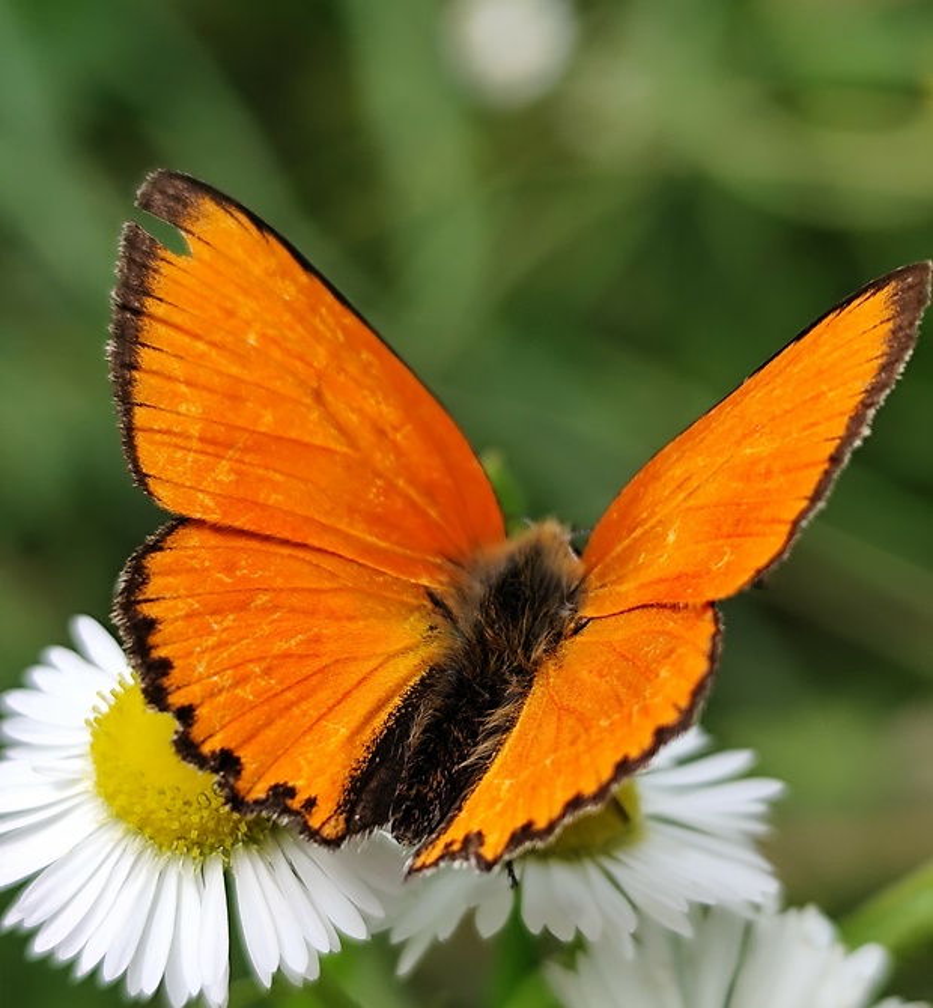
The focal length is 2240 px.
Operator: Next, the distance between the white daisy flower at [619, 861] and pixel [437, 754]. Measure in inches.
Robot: Best guess: 0.4 in.
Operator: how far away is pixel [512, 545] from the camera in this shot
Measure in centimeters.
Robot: I'd estimate 7.9 cm.
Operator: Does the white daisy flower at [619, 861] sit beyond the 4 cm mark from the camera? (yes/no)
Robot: yes
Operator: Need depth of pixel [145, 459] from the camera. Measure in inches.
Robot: Looks like 2.8 in.
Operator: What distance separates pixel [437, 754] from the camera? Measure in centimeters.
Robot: Depth: 7.1 cm.
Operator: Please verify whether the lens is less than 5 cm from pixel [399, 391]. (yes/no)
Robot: no
